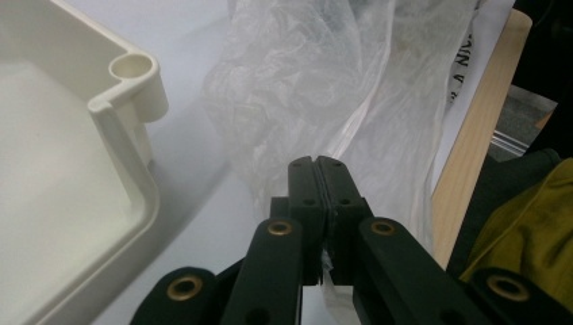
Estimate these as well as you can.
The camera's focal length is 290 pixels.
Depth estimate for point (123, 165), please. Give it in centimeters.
~12.4 cm
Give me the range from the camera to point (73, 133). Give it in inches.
~7.5 in
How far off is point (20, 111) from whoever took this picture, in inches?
~7.7 in
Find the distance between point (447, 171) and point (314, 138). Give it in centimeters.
~11.5 cm
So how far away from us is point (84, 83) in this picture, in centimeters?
~18.0 cm
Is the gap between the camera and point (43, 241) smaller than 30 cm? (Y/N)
Y
